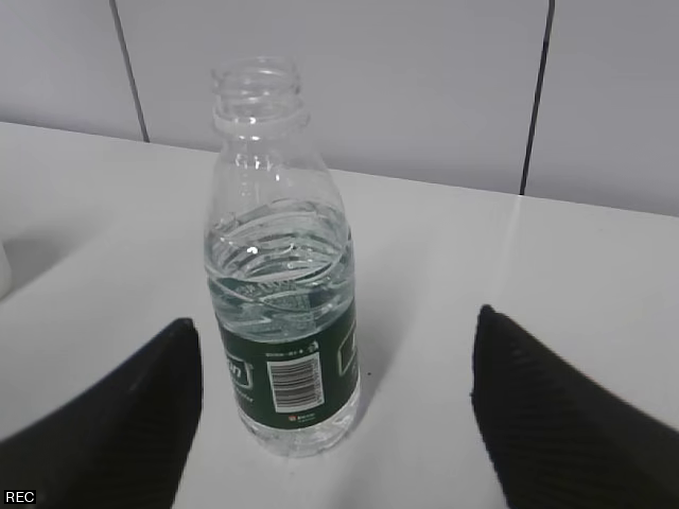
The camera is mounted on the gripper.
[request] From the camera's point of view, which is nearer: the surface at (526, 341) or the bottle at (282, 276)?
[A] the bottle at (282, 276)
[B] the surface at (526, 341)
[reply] [B] the surface at (526, 341)
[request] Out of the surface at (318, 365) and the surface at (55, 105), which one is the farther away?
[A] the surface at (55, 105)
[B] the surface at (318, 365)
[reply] [A] the surface at (55, 105)
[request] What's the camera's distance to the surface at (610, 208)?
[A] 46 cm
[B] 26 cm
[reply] [A] 46 cm
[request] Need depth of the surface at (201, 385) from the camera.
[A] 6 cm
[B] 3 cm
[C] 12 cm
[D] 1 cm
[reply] [C] 12 cm
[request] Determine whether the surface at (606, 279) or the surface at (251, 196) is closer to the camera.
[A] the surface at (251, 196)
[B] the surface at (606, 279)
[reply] [A] the surface at (251, 196)
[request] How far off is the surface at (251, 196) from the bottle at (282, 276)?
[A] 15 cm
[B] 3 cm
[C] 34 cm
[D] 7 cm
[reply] [B] 3 cm
